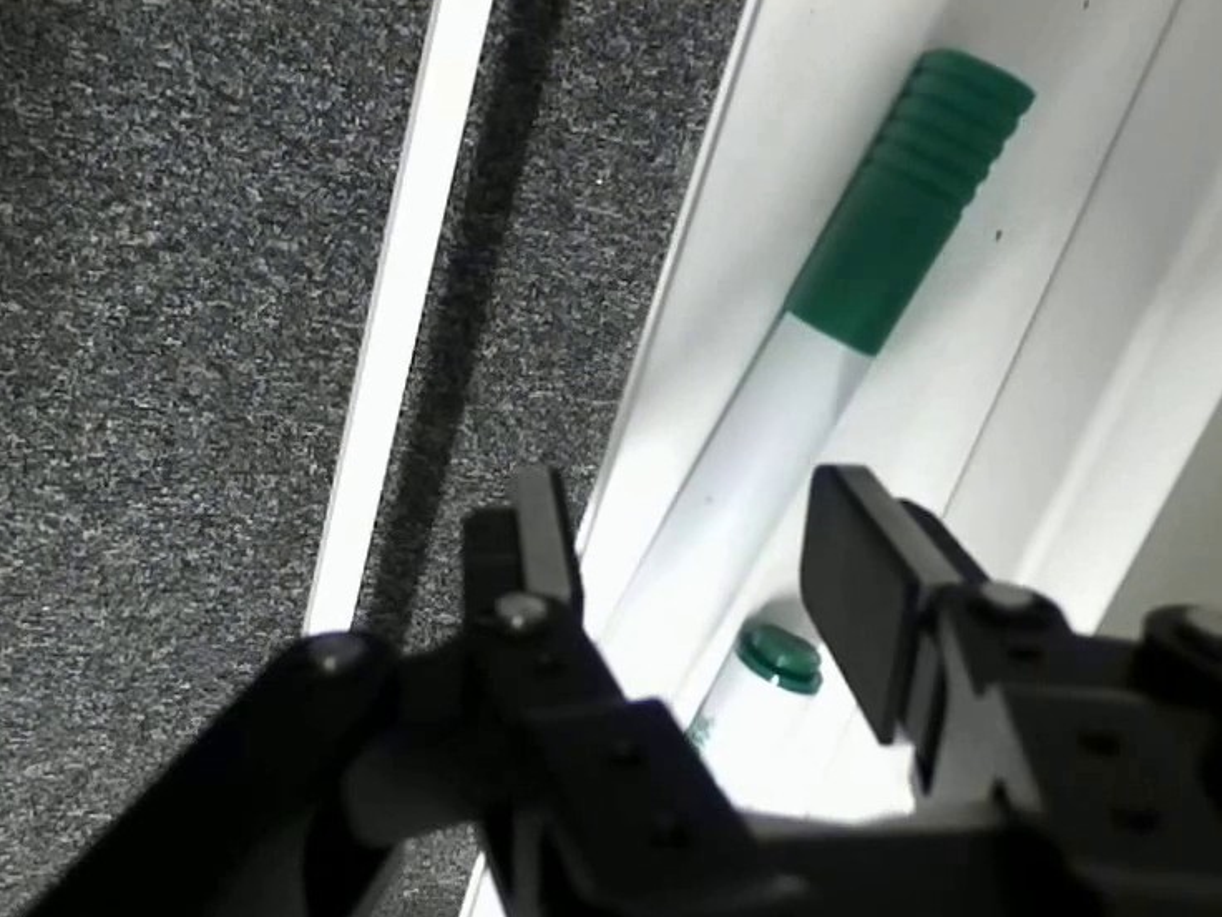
Is the green cap at (962, 103) small enough across to fit a 4 centimeters opening?
[a] Yes [b] No
[a]

Estimate the camera's range to the green cap at (962, 103).
[a] 30 centimeters [b] 5 centimeters [c] 17 centimeters [d] 9 centimeters
[c]

